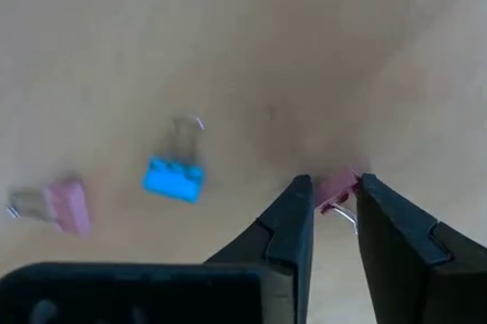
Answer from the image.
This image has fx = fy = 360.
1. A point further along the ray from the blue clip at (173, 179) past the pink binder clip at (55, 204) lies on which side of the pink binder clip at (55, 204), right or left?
left
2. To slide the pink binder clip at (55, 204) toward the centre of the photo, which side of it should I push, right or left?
left
